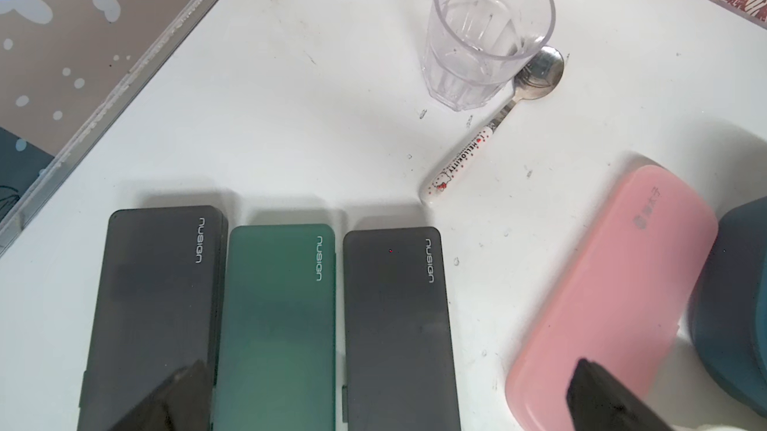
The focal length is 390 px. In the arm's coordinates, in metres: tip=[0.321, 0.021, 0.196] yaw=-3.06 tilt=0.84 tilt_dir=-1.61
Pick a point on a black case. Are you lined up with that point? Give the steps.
Black case: at (402, 401)
Spot straight below the gripper: (356, 343)
Error right in the image: about 0.030 m
Error up in the image: about -0.031 m
Image right, in the arm's axes = (cos(yaw), sin(yaw)) = (cos(-3.06), sin(-3.06)) = (-0.997, -0.082)
Image up, in the arm's axes = (-sin(yaw), cos(yaw)) = (0.082, -0.997)
Move = error right * image right + error up * image up = 0.030 * (-0.997, -0.082) + (-0.031) * (0.082, -0.997) = (-0.032, 0.028) m
Target = tip + move = (0.321, 0.021) + (-0.032, 0.028) = (0.289, 0.049) m
Distance to move = sqrt((-0.032)^2 + 0.028^2) = 0.043 m
Lined up (within 0.02 m)? 0.043 >= 0.02, so no
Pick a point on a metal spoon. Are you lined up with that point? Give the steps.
Metal spoon: at (538, 78)
Spot straight below the gripper: (356, 343)
Error right in the image: about 0.149 m
Error up in the image: about 0.190 m
Image right, in the arm's axes = (cos(yaw), sin(yaw)) = (cos(-3.06), sin(-3.06)) = (-0.997, -0.082)
Image up, in the arm's axes = (-sin(yaw), cos(yaw)) = (0.082, -0.997)
Move = error right * image right + error up * image up = 0.149 * (-0.997, -0.082) + 0.190 * (0.082, -0.997) = (-0.133, -0.202) m
Target = tip + move = (0.321, 0.021) + (-0.133, -0.202) = (0.188, -0.181) m
Distance to move = sqrt((-0.133)^2 + (-0.202)^2) = 0.242 m
Lined up (within 0.02 m)? 0.242 >= 0.02, so no
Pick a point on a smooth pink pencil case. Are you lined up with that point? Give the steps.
Smooth pink pencil case: at (615, 306)
Spot straight below the gripper: (356, 343)
Error right in the image: about 0.185 m
Error up in the image: about 0.020 m
Image right, in the arm's axes = (cos(yaw), sin(yaw)) = (cos(-3.06), sin(-3.06)) = (-0.997, -0.082)
Image up, in the arm's axes = (-sin(yaw), cos(yaw)) = (0.082, -0.997)
Move = error right * image right + error up * image up = 0.185 * (-0.997, -0.082) + 0.020 * (0.082, -0.997) = (-0.183, -0.035) m
Target = tip + move = (0.321, 0.021) + (-0.183, -0.035) = (0.138, -0.014) m
Distance to move = sqrt((-0.183)^2 + (-0.035)^2) = 0.186 m
Lined up (within 0.02 m)? 0.186 >= 0.02, so no
